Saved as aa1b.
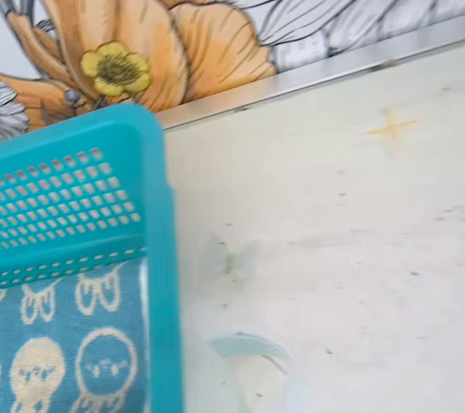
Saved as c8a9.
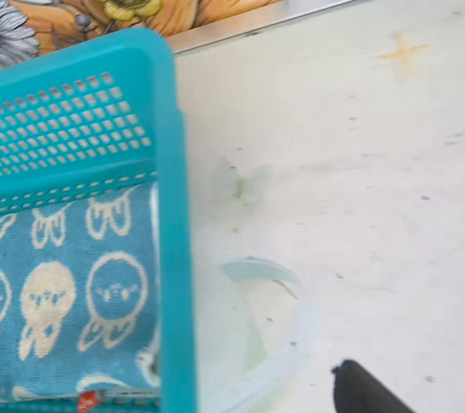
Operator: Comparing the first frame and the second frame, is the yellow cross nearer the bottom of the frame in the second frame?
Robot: No
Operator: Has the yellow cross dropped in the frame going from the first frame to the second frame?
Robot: No
